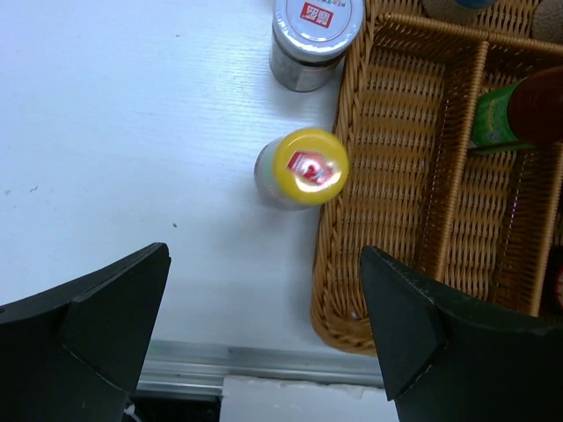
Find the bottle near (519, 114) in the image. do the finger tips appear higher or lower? lower
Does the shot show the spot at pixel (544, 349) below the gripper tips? yes
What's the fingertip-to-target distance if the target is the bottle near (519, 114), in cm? 21.5 centimeters
